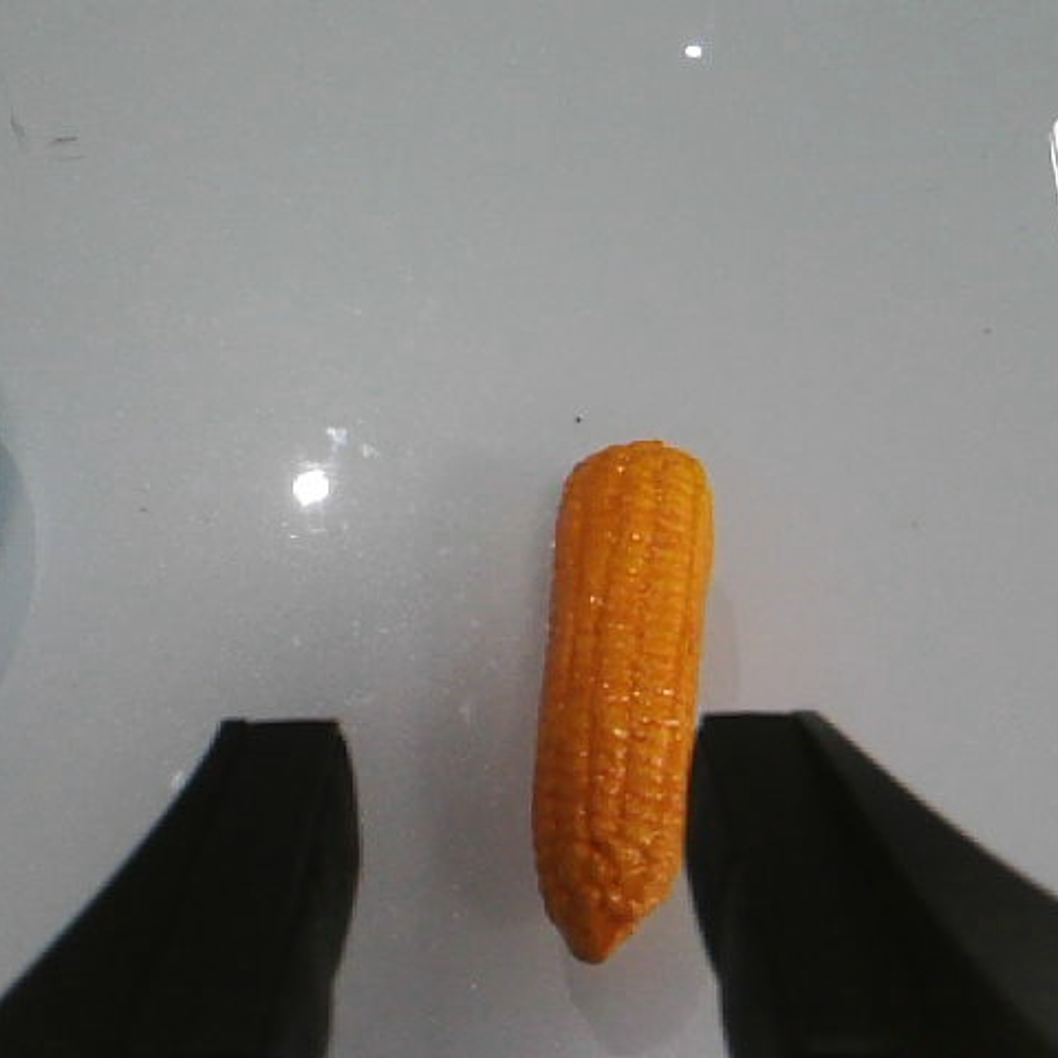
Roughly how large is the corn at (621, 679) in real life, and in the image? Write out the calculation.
True span ~ 13.4 cm
Endpoints: (596, 962), (643, 442)
Span in pixels = sqrt((643 - 596)**2 + (962 - 442)**2) = 522 px
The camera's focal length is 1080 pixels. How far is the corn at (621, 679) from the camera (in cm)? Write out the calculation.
Depth = focal length * true span / span in pixels = 1080 * 13.4 / 522 = 27.7 cm
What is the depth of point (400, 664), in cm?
31.4
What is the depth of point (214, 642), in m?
0.318
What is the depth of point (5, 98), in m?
0.439
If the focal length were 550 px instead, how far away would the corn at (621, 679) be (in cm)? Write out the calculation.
Depth = focal length * true span / span in pixels = 550 * 13.4 / 522 = 14.1 cm
